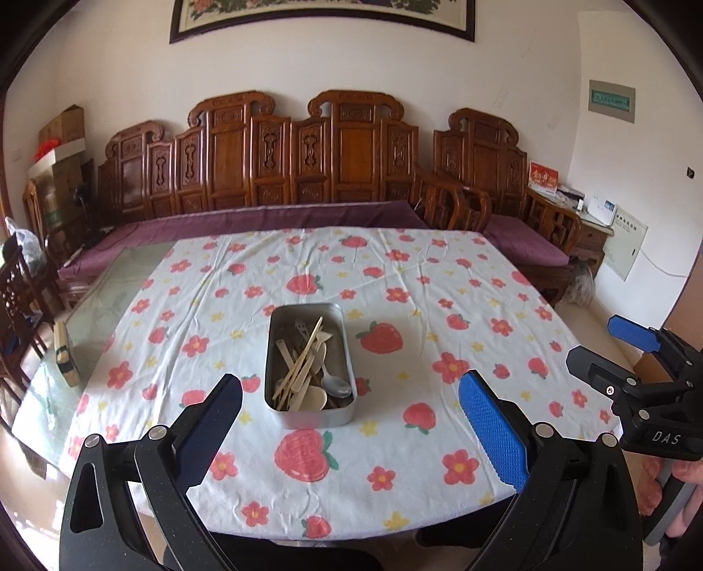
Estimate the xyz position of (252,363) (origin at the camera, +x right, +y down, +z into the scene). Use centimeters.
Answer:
(-16.7, 10.9, 42.8)

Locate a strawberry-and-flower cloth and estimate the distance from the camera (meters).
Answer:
[395, 461], 0.309 meters

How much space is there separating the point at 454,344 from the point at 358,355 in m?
0.186

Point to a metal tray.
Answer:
[342,347]

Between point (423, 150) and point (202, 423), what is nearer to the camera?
point (202, 423)

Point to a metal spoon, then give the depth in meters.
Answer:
(335, 382), 0.388 meters

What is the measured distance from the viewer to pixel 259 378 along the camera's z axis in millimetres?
404

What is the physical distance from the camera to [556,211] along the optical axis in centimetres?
117.2

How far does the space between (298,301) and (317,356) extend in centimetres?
17.3

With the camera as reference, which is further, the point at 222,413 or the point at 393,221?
the point at 393,221

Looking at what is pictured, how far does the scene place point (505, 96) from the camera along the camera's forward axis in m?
1.156

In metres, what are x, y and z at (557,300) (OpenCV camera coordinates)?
(1.216, 0.010, 1.251)

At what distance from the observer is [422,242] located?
0.817m

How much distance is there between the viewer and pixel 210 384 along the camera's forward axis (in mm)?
382

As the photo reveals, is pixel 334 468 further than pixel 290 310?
No

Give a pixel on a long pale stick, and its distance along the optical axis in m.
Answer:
(303,356), 0.410 m

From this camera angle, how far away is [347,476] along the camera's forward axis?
0.953ft

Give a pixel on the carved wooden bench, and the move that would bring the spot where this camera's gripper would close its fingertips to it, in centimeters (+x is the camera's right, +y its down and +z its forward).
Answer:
(307, 158), offset (-23.2, -78.7, 116.8)

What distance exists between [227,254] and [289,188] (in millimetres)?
794

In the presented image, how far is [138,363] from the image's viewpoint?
390 millimetres

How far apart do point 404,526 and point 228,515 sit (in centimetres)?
21.7

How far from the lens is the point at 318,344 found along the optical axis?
0.438 m

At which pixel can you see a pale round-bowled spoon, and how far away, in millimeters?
[312, 398], 361 millimeters
